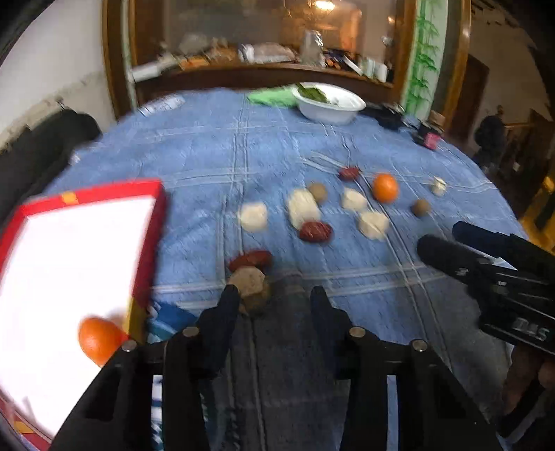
Would you say the point at (367, 193) is behind the point at (236, 257), depth-wise, from the camera's view?
Yes
The point at (326, 105) or the point at (174, 111), which one's closer?
The point at (326, 105), I think.
As seen in the photo, which lies farther from the camera: the point at (171, 63) or the point at (327, 238)?
I think the point at (171, 63).
please estimate depth for the point at (230, 359)
Looks like 0.104 meters.
